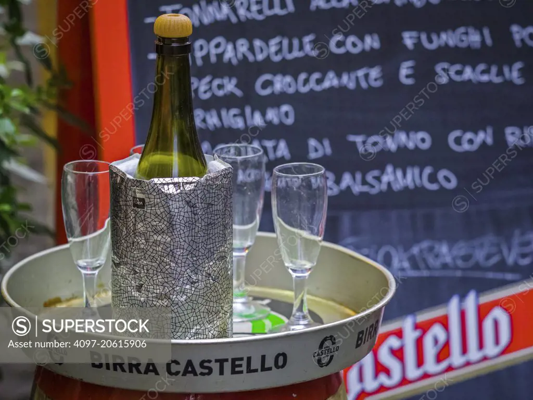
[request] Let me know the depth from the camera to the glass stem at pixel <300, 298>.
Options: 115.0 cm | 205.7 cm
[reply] 115.0 cm
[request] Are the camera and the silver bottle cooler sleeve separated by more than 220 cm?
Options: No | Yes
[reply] No
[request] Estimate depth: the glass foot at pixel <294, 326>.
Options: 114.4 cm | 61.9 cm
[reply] 114.4 cm
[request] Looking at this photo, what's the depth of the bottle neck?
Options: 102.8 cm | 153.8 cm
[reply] 102.8 cm
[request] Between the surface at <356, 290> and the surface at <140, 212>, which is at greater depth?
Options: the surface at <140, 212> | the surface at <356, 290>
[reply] the surface at <356, 290>
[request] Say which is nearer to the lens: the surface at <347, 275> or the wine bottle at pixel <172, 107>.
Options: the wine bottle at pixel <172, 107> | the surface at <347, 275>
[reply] the wine bottle at pixel <172, 107>
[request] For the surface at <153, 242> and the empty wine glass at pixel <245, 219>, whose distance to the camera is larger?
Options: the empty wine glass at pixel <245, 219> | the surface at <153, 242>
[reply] the empty wine glass at pixel <245, 219>
